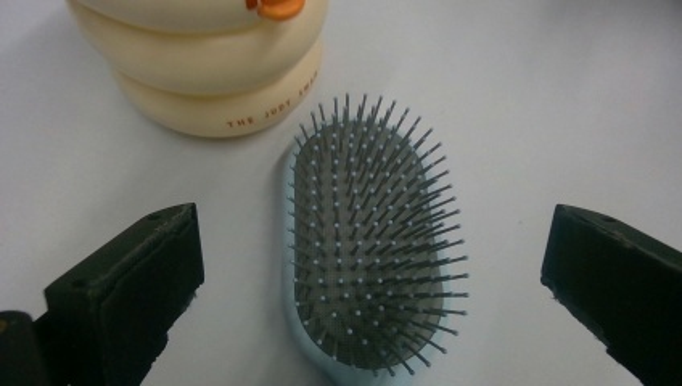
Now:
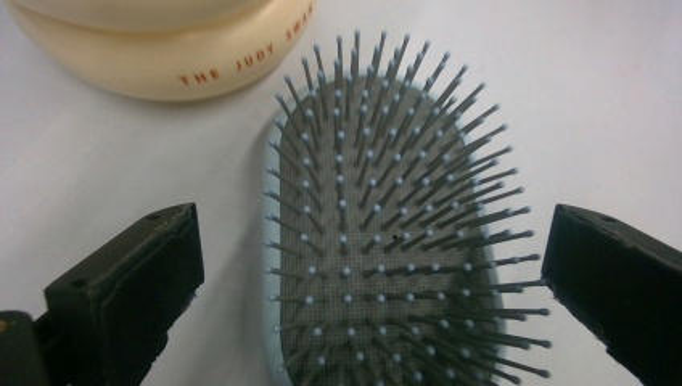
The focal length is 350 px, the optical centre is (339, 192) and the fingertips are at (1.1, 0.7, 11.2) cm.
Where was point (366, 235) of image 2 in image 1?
[353, 242]
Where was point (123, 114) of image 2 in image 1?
[180, 146]
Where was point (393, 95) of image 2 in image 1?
[370, 137]
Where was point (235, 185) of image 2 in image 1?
[261, 196]
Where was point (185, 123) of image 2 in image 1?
[224, 152]
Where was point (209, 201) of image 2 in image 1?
[241, 208]
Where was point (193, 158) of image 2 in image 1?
[231, 177]
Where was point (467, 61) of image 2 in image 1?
[422, 114]
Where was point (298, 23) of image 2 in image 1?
[307, 84]
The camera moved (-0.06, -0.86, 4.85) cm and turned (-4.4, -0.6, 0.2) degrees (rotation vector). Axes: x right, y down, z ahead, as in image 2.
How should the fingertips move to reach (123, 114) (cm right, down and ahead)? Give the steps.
Match in image 1: (180, 146)
Lens distortion: small
Without the rotation = (180, 146) rotated by (4.4, 0.6, -0.2) degrees = (182, 119)
Parallax in x = 182 - 123 = 59 px
Pixels from centre = 182 - 339 = -157 px
Depth = (focal length * move right - pixels from centre * move ahead) / parallax = (350 * (-0.06) - (-157) * 4.85) / 59 = (-21 - (-761.45)) / 59 = 740.45 / 59 = 12.6 cm
Right of the camera = (x - centre x) * depth / focal length = (123 - 339) * 12.6 / 350 = -7.8 cm
Down from the camera = (y - centre y) * depth / focal length = (114 - 192) * 12.6 / 350 = -2.8 cm
From the fingertips = (right, down, depth) - fingertips = (-7.8, -2.8, 12.6) - (1.1, 0.7, 11.2) = (-8.9, -3.5, 1.4) cm
Would closing now pinch that exact spot? no
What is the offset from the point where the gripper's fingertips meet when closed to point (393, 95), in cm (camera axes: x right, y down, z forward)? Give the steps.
Match in image 1: (370, 137)
Lens distortion: small
Without the rotation = (370, 137) rotated by (4.4, 0.6, -0.2) degrees = (374, 109)
Parallax in x = 374 - 393 = -19 px
Pixels from centre = 374 - 339 = 35 px
Depth = (focal length * move right - pixels from centre * move ahead) / parallax = (350 * (-0.06) - 35 * 4.85) / (-19) = (-21 - 169.75) / (-19) = -190.75 / (-19) = 10.0 cm
Right of the camera = (x - centre x) * depth / focal length = (393 - 339) * 10.0 / 350 = 1.5 cm
Down from the camera = (y - centre y) * depth / focal length = (95 - 192) * 10.0 / 350 = -2.8 cm
From the fingertips = (right, down, depth) - fingertips = (1.5, -2.8, 10.0) - (1.1, 0.7, 11.2) = (0.4, -3.5, -1.2) cm
Would closing now pinch that exact spot? no
